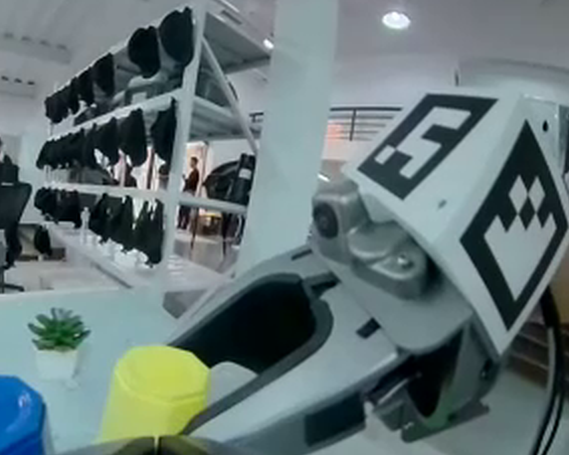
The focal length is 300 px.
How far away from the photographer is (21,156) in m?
3.716

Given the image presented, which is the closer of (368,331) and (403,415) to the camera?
(368,331)

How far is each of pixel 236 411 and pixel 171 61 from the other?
1525 millimetres

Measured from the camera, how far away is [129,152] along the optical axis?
1.258m

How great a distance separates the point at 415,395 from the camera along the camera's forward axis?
5.13 inches

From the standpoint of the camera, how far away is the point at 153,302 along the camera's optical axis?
0.627 metres

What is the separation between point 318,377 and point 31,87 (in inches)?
231.33

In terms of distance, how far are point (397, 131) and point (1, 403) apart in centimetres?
20.1

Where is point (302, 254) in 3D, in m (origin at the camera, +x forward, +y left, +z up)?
(0.183, -0.011, -0.015)

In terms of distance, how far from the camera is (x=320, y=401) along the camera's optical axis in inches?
3.89

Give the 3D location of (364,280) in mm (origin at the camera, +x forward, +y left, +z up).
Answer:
(135, -34, -22)

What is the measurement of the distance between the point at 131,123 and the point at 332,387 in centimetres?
144.1

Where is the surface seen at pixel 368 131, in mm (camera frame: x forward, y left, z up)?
(6551, -1739, 1906)

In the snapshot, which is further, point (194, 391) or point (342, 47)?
point (342, 47)

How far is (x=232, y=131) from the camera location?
67.01 inches

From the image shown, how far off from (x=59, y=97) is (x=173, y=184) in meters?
1.677

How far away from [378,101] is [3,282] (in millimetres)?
6568

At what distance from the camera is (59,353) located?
252mm

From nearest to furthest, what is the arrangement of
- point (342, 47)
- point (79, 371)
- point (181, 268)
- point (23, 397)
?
point (23, 397), point (79, 371), point (181, 268), point (342, 47)

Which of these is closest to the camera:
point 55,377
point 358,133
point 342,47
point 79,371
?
point 55,377

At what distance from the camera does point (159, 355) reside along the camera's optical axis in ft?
0.447

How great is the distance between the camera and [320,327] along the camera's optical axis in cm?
12.7

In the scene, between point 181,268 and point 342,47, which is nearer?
point 181,268
